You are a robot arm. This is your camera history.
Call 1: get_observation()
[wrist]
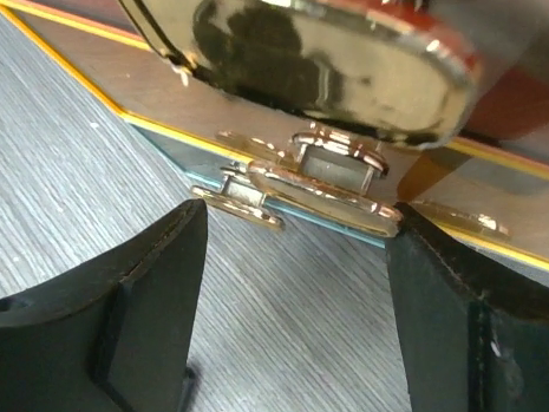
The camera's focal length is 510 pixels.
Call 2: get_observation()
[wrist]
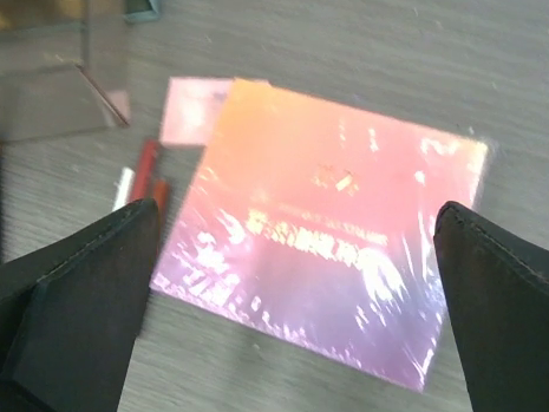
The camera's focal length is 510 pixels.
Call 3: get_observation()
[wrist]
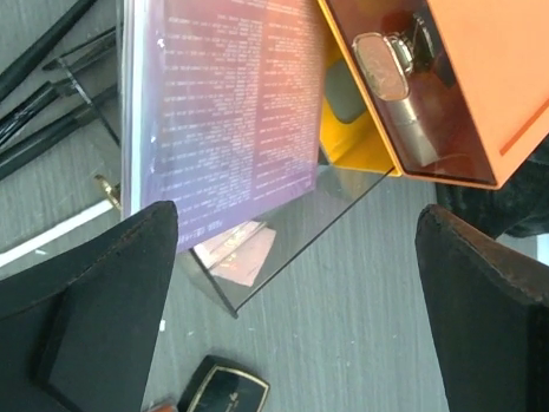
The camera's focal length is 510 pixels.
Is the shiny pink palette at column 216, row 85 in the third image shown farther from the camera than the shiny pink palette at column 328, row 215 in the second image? No
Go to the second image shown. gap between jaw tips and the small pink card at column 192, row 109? About 22.7 centimeters
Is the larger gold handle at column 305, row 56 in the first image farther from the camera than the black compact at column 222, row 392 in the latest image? No
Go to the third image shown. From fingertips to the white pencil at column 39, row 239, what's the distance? About 26.0 centimeters
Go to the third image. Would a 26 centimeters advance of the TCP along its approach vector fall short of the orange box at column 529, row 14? No
